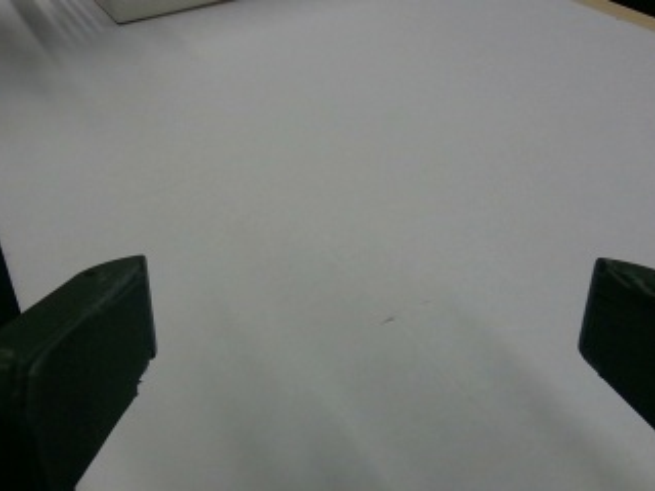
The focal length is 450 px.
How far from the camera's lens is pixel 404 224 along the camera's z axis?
236mm

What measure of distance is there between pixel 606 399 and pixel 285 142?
0.21 meters

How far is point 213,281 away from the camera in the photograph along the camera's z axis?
0.21 m

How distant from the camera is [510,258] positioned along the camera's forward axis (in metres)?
0.22

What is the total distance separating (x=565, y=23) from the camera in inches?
16.06

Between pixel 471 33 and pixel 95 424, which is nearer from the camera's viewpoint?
pixel 95 424

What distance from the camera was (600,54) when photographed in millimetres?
371

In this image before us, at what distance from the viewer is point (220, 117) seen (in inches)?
11.45

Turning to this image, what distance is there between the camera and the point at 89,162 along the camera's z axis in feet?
0.85

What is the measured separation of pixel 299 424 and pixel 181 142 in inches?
7.33

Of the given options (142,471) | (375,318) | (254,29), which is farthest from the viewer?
(254,29)

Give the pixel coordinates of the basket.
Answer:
(150, 7)

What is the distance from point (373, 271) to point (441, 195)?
6.8 cm

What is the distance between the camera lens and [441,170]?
26.5 cm

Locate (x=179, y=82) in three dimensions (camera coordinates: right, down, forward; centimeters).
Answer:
(-10.6, -11.6, 31.7)

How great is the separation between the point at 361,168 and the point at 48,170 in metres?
0.18

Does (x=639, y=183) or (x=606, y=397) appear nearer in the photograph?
(x=606, y=397)

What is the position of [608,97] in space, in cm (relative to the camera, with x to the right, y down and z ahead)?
(20.9, -11.0, 32.6)
